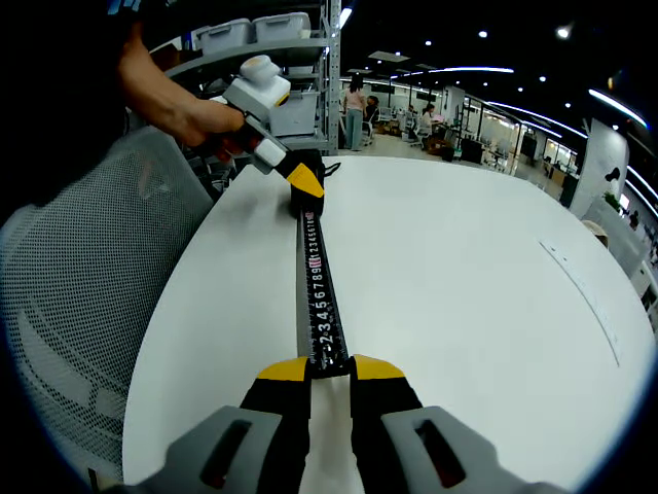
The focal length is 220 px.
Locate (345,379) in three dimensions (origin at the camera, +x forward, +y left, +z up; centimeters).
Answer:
(13.2, -0.9, -8.6)

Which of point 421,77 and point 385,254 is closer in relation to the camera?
point 385,254

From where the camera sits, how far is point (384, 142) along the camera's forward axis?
14.654 feet

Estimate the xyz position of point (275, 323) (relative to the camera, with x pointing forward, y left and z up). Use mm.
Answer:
(168, 47, -57)

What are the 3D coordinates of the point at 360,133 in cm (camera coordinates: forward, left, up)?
(362.1, -52.1, 228.4)

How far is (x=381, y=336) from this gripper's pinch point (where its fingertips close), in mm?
49

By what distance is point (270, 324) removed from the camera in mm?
167

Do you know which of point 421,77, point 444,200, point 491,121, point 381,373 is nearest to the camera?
point 381,373

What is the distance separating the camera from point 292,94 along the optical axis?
3.028 ft

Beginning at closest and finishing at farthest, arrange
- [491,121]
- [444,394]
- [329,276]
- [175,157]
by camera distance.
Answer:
[444,394], [329,276], [175,157], [491,121]

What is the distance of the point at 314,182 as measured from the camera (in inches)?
10.50

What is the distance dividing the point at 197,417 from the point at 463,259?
0.306m

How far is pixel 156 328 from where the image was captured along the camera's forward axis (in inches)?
5.87

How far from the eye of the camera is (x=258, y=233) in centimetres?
27.2

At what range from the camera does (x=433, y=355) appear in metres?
0.143

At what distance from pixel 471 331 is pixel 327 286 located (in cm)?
13.4

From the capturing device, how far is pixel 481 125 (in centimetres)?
397.2

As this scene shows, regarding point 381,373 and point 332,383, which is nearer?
point 381,373

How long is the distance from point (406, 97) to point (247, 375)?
272.93 inches

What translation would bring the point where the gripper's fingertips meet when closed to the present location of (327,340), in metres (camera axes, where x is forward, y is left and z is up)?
(-0.001, 0.007, 0.010)

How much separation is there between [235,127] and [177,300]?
0.676 feet

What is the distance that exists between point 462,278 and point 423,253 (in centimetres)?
5.6

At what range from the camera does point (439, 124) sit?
3.840 meters

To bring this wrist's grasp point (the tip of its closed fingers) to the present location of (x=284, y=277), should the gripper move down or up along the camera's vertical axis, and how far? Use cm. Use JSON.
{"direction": "up", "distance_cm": 3.9}

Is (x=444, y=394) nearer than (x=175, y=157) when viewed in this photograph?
Yes

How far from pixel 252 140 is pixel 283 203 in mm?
123

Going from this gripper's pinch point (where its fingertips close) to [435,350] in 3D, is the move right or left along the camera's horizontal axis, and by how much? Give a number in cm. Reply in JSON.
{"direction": "right", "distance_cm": 7.7}
